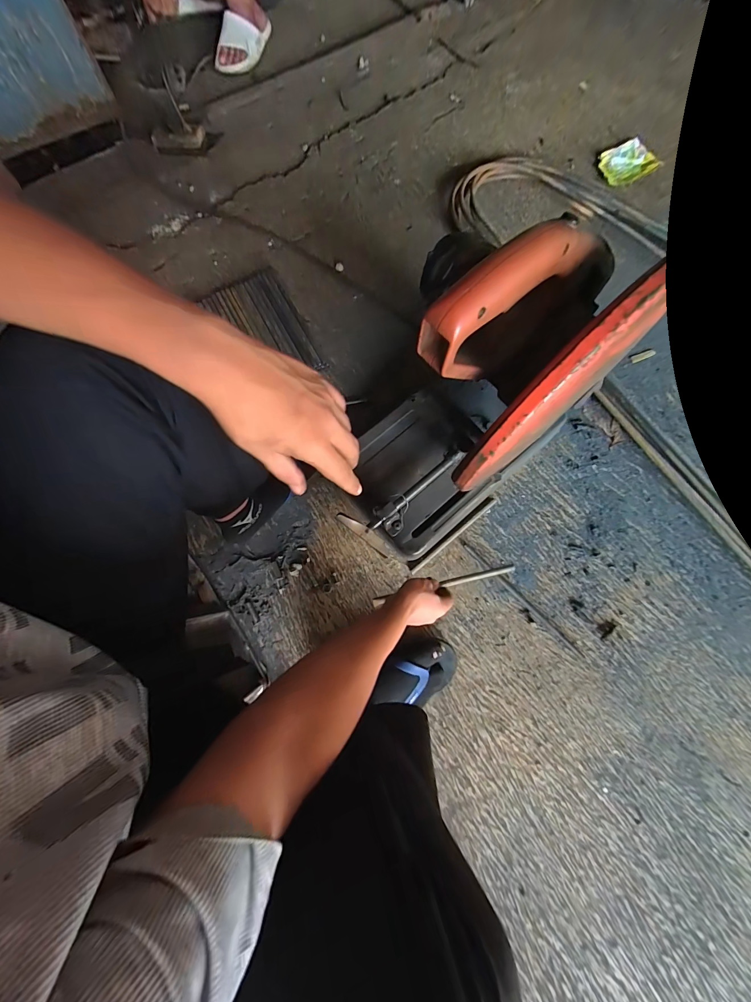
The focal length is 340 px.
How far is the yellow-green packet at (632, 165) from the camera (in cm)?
92.7
